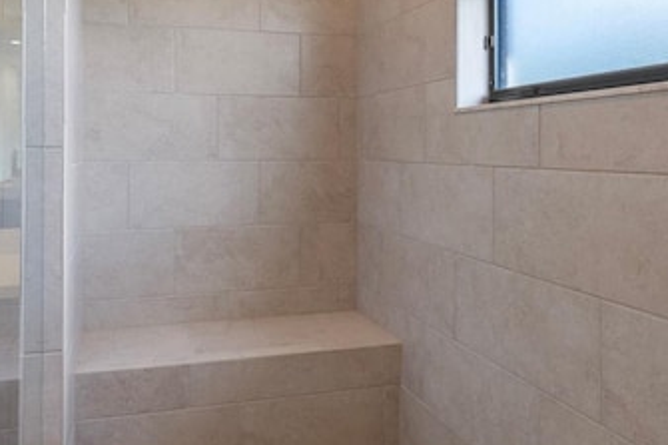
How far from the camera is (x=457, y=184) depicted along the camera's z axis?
182 centimetres

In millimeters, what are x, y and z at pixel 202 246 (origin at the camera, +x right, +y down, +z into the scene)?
(-640, 106, 2326)

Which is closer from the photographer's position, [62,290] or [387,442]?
[62,290]

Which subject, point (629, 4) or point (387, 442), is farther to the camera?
point (387, 442)

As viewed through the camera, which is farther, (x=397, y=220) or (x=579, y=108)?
(x=397, y=220)

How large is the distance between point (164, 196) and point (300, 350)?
35.5 inches

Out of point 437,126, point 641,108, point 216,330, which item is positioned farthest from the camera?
point 216,330

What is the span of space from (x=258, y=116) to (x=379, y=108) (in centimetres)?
57

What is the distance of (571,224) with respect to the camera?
1.40 metres

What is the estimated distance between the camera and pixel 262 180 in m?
2.39

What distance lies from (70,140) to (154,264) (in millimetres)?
848

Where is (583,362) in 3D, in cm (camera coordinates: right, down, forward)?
(59, 33, 142)

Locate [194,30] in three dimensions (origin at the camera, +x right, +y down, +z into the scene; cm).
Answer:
(-66, -89, 215)

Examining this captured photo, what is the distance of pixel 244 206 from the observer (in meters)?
2.37

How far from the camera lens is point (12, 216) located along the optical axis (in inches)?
50.3

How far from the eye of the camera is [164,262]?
7.43ft

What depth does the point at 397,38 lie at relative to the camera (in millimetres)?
2130

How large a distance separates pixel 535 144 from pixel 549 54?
35 cm

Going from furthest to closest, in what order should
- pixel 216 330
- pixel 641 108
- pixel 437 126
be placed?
pixel 216 330 → pixel 437 126 → pixel 641 108

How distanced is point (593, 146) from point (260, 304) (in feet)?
5.35

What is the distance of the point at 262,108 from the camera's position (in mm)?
2340

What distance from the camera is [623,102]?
1.23 metres

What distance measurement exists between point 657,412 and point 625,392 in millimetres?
74
